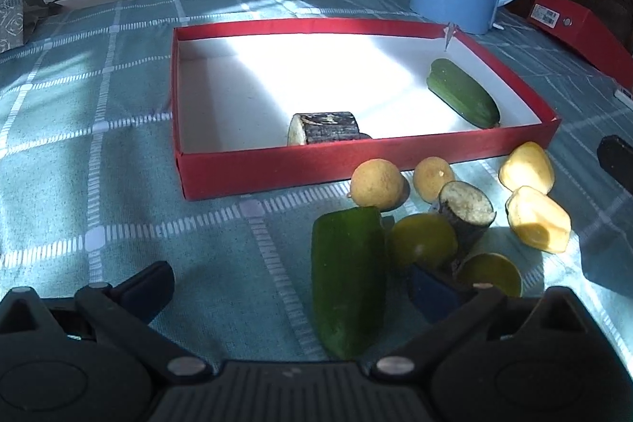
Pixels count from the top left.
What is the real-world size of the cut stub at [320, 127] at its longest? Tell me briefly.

4.0 cm end to end.

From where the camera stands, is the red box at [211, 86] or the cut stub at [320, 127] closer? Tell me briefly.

The cut stub is in front.

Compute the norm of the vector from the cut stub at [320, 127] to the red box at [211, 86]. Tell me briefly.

About 12.5 cm.

